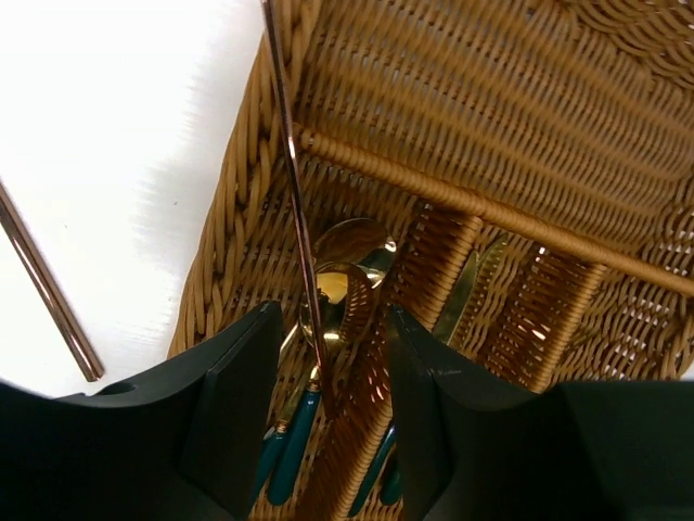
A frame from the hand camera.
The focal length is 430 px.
[request] Let me know the depth of the tray at (43, 287).
[reply] I'd say 198 millimetres.
[request] Let me know the depth of the spoons at (332, 287).
[reply] I'd say 225 millimetres.
[request] Let me know the depth of the point at (683, 275).
[reply] I'd say 268 millimetres.
[request] Let me know the depth of the point at (88, 277).
[reply] I'd say 203 millimetres.
